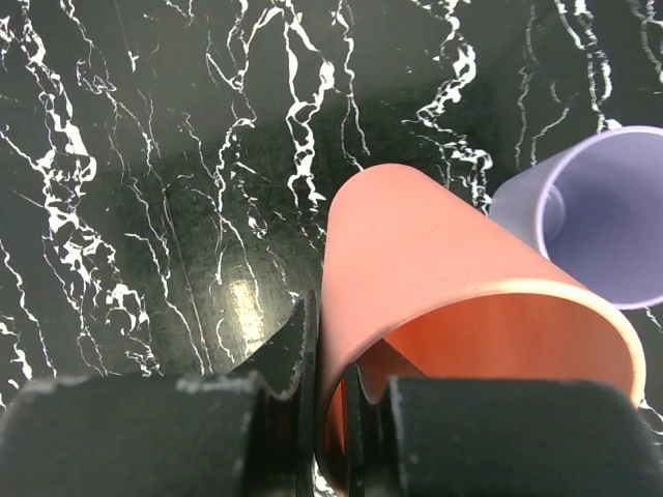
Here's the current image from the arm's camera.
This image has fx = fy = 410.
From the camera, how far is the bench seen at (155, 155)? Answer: 0.336 m
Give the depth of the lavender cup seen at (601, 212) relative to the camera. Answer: 0.261 m
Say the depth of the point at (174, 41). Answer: 0.323 m
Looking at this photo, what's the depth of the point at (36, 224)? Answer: 0.352 m
